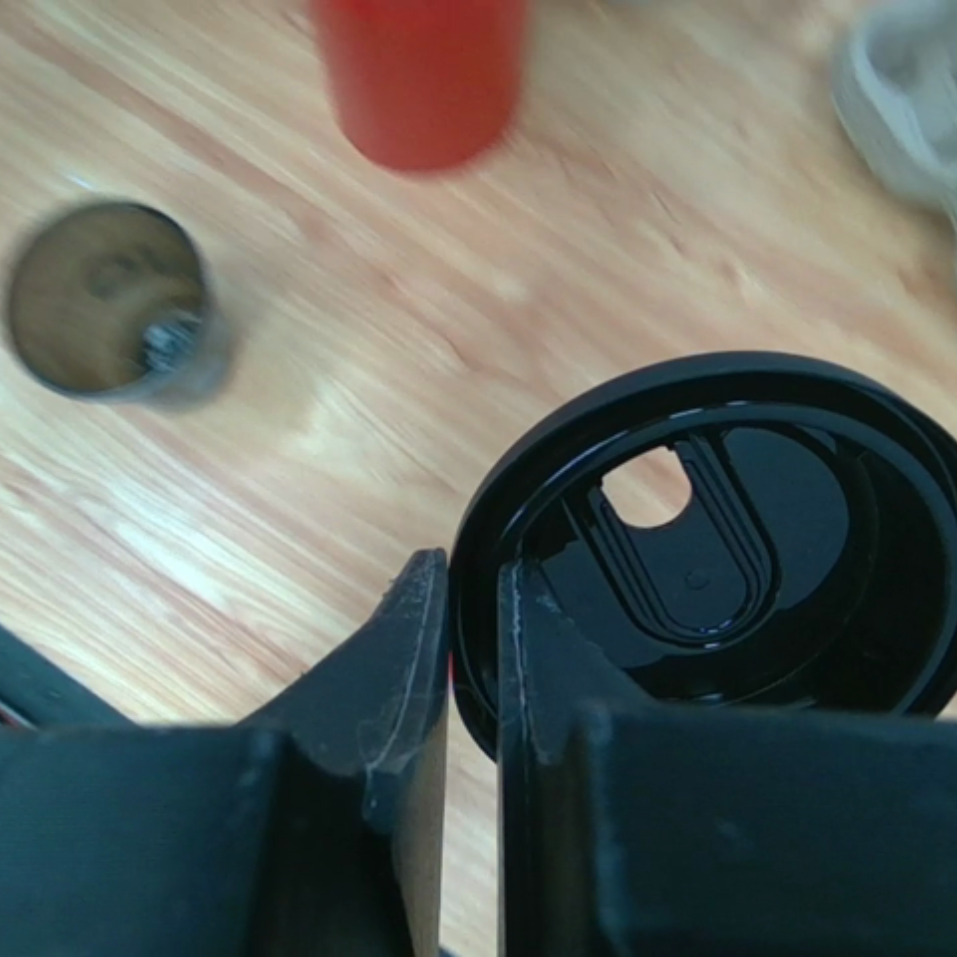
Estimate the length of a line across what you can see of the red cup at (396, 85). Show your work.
Real size ≈ 9.1 cm
Opposite edges: (329, 85), (519, 85)
Size in the image = 519 − 329 = 190 px
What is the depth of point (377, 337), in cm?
45.6
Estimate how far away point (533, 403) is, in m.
0.452
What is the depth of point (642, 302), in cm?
45.9
